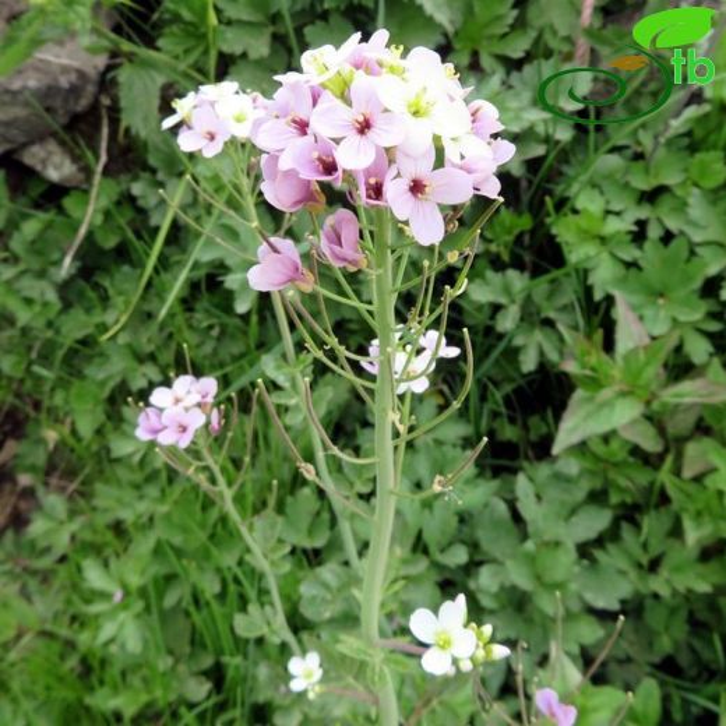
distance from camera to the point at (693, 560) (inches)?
14.3 in.
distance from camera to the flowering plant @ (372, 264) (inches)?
10.3 in.
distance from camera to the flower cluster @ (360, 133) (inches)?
9.3 in.
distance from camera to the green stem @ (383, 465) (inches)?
11.0 in.
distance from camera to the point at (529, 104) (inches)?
15.6 in.
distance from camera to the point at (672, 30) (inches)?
15.5 in.
